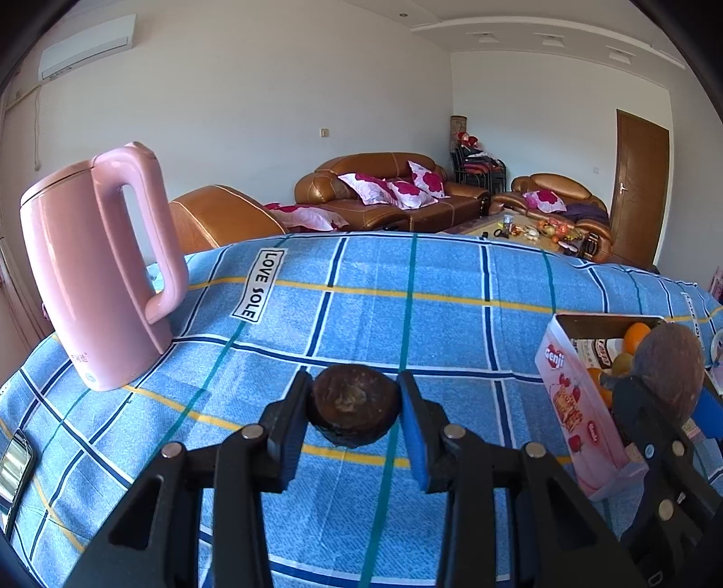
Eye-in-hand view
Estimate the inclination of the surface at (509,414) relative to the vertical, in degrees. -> 90
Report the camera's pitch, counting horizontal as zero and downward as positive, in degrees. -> 31
